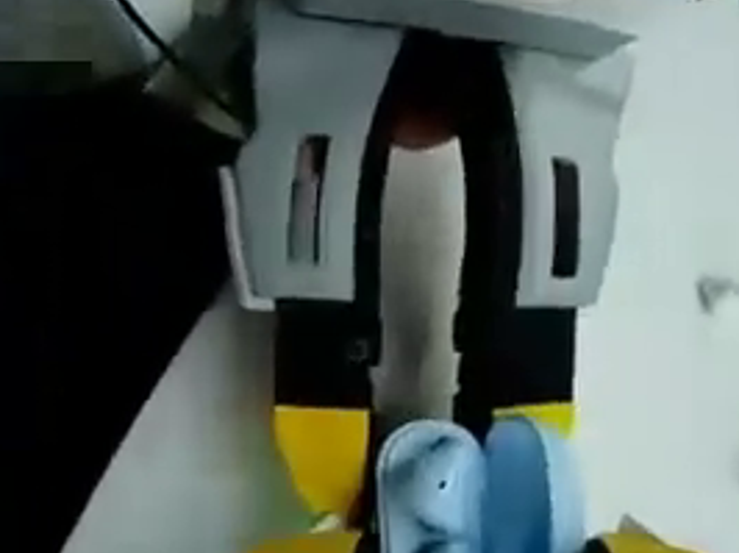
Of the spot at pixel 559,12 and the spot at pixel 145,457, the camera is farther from the spot at pixel 145,457.
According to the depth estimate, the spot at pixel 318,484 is 5 inches from the camera.
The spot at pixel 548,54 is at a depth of 5 inches.
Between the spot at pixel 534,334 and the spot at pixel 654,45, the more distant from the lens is the spot at pixel 654,45.
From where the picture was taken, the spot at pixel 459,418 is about 5 inches away.
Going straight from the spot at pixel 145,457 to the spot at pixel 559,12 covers 5 inches.
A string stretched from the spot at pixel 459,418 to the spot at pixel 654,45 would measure 11 inches.
